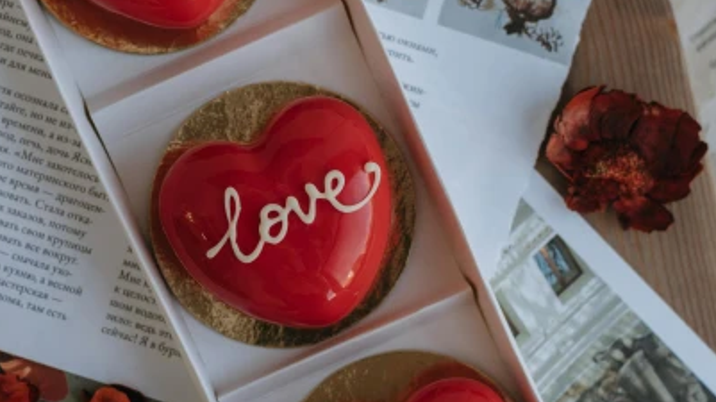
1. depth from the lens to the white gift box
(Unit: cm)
49.3 cm or so.
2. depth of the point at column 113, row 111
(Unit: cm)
49.1 cm or so.
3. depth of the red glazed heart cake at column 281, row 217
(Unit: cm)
46.7 cm or so.
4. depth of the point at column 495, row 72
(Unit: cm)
53.8 cm or so.
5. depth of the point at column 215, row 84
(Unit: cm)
49.5 cm or so.
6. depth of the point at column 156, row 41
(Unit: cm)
49.2 cm or so.
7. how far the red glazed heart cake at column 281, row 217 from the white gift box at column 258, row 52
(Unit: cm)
Looks like 5.7 cm.
